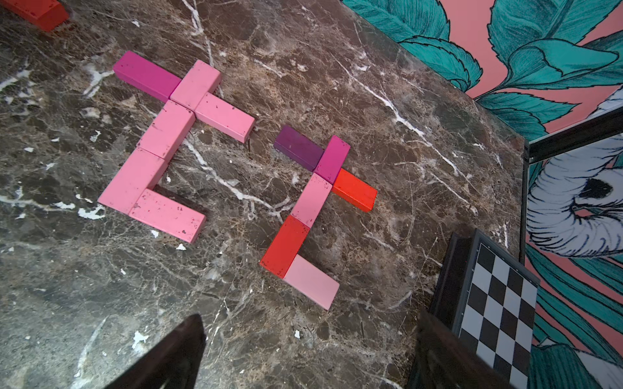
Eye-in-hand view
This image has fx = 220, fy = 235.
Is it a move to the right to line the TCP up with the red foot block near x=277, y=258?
No.
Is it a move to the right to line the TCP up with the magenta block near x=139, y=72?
No.
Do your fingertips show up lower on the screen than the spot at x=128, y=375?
No.
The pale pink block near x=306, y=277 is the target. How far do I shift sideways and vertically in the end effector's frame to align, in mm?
5 mm left and 92 mm down.
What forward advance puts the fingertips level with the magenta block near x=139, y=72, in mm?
Approx. 209 mm.
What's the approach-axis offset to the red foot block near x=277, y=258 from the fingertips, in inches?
Approx. 4.9 in.
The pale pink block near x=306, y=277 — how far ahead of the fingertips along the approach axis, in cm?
Approx. 11.8 cm.
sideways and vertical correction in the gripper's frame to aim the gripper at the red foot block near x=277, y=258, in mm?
35 mm left and 72 mm down.
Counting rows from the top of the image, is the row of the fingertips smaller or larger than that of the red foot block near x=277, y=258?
Larger.
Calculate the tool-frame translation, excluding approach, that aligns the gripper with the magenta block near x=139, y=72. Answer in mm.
188 mm left and 98 mm up.
